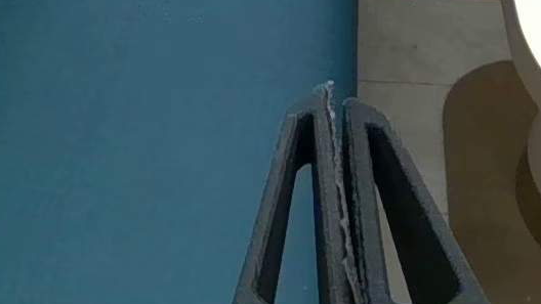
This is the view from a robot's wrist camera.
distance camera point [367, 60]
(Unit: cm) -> 146.4cm
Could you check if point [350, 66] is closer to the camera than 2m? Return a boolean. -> true
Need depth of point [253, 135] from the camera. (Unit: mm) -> 704mm
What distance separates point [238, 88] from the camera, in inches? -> 29.5in
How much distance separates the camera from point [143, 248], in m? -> 0.619m
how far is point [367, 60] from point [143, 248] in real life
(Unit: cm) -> 95.2cm
